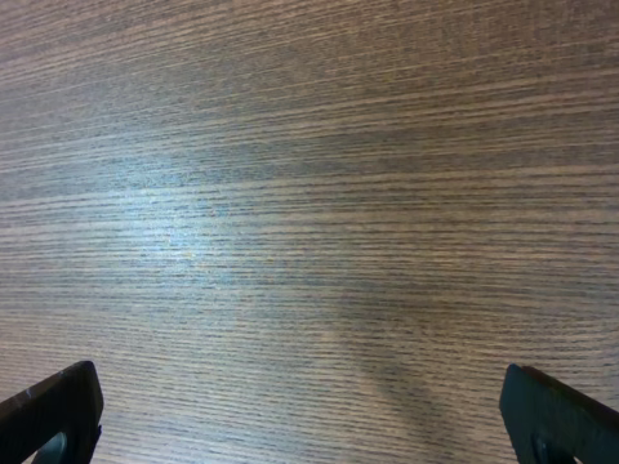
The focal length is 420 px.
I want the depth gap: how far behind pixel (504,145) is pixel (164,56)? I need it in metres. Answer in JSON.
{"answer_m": 0.037}
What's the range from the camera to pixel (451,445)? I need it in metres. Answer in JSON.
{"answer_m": 0.134}
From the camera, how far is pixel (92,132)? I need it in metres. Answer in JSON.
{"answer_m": 0.176}
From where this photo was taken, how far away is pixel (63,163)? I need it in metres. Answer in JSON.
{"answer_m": 0.181}
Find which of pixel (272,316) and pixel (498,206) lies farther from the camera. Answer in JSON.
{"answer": "pixel (272,316)"}
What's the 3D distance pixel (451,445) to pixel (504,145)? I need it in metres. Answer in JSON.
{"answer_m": 0.097}
